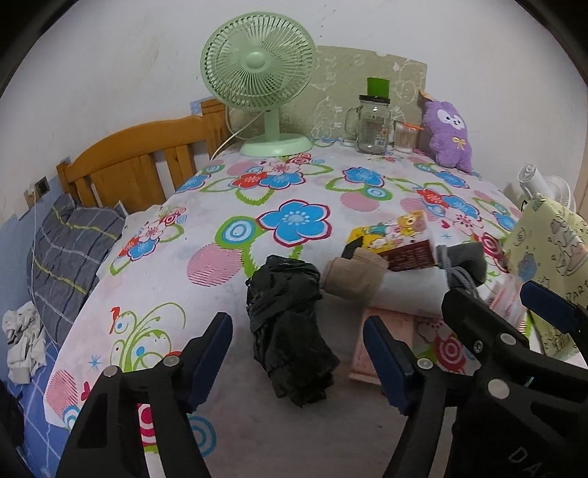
Query: Which vertical edge of the picture, right or left, is furthest from the wooden bed headboard at column 139, row 165?
Result: right
Query: Which of the cotton-swab cup or the green fan does not have the other one to its right, from the camera's view?
Result: the cotton-swab cup
Query: Would a gripper starting at the left edge of the image have less or more risk of hitting the cotton-swab cup than one at the right edge?
Result: less
Query: Suppose the robot wants the purple plush dead centre in its view. Should it rotate the camera left or right?
Result: right
